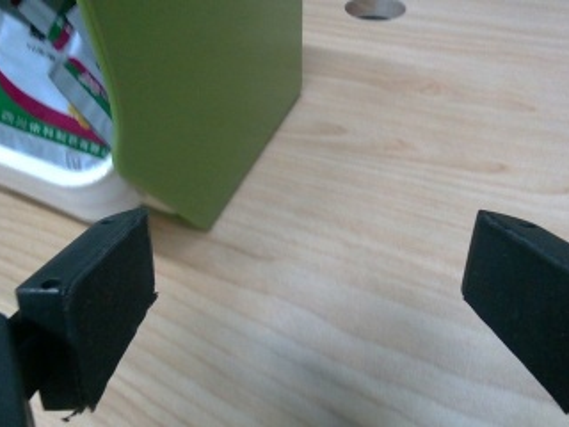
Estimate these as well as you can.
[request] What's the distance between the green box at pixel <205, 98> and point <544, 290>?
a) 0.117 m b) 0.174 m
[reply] a
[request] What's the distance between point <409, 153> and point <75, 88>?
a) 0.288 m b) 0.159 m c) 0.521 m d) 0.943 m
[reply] b
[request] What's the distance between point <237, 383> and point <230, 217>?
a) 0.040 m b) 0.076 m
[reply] b
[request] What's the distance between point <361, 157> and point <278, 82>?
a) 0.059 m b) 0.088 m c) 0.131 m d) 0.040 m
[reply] a
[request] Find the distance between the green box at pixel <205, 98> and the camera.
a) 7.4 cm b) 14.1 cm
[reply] b
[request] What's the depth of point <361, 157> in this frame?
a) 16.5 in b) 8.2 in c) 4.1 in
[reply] b
